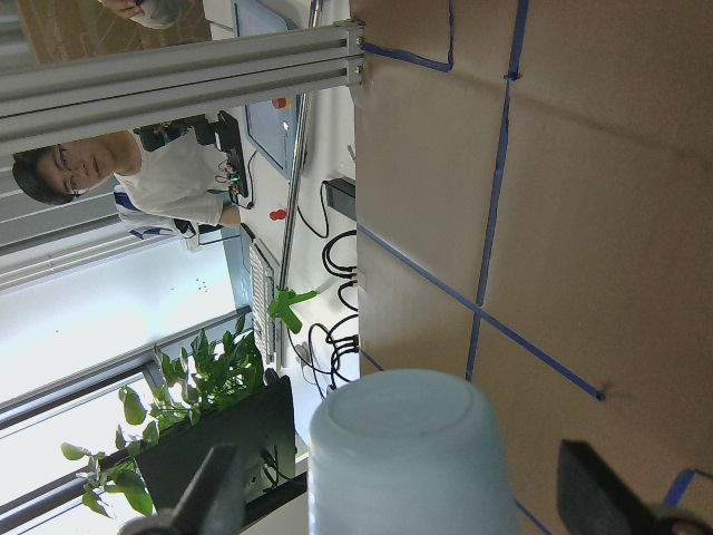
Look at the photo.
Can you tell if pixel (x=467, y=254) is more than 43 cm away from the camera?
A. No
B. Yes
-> B
